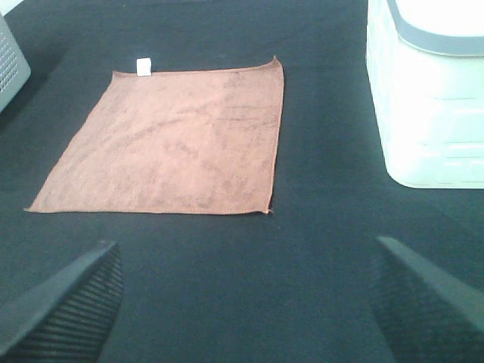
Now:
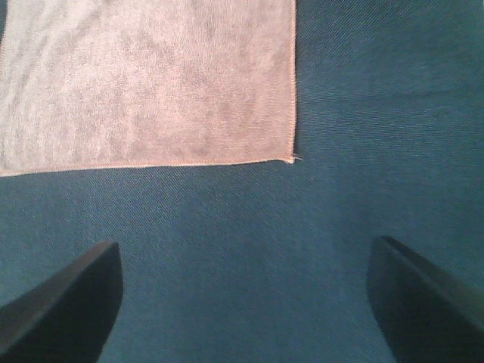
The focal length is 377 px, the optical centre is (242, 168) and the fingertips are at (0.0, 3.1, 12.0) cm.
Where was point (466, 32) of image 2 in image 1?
[372, 163]
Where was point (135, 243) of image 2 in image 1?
[139, 263]
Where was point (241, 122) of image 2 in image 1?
[236, 192]
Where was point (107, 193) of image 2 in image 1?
[125, 229]
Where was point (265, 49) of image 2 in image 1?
[257, 158]
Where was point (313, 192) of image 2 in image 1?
[279, 235]
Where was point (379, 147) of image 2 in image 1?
[324, 214]
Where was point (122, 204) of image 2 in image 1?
[135, 236]
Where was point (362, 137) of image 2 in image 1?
[314, 208]
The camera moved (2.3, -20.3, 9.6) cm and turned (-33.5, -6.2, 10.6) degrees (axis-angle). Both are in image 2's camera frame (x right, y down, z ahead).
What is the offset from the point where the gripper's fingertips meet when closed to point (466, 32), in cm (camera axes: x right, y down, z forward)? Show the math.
Same point in image 1: (372, 163)
Lens distortion: small
Without the rotation = (372, 163) rotated by (33.5, 6.2, -10.6) degrees = (430, -135)
Disparity in y = -135 − 32 = -167 px
Pixels from centre = -135 − 168 = -303 px
Depth = (focal length × move down − pixels from centre × move ahead) / disparity = (377 × (-20.3) − (-303) × 9.6) / (-167) = (-7653.1 − (-2908.8)) / (-167) = -4744.3 / (-167) = 28.4 cm
Right of the camera ≈ 16.7 cm
Down from the camera ≈ -10.1 cm
Offset = (right, down, depth) − fingertips = (16.7, -10.1, 28.4) − (0.0, 3.1, 12.0) = (16.7, -13.2, 16.4) cm
Would the fingertips close on that exact spot? no
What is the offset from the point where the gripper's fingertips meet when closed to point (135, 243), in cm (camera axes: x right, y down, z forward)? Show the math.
Same point in image 1: (139, 263)
Lens distortion: small
Without the rotation = (139, 263) rotated by (33.5, 6.2, -10.6) degrees = (180, 51)
Disparity in y = 51 − 243 = -192 px
Pixels from centre = 51 − 168 = -117 px
Depth = (focal length × move down − pixels from centre × move ahead) / disparity = (377 × (-20.3) − (-117) × 9.6) / (-192) = (-7653.1 − (-1123.2)) / (-192) = -6529.9 / (-192) = 34.0 cm
Right of the camera ≈ -9.5 cm
Down from the camera ≈ 6.7 cm
Offset = (right, down, depth) − fingertips = (-9.5, 6.7, 34.0) − (0.0, 3.1, 12.0) = (-9.5, 3.6, 22.0) cm
Would the fingertips close on that exact spot? no
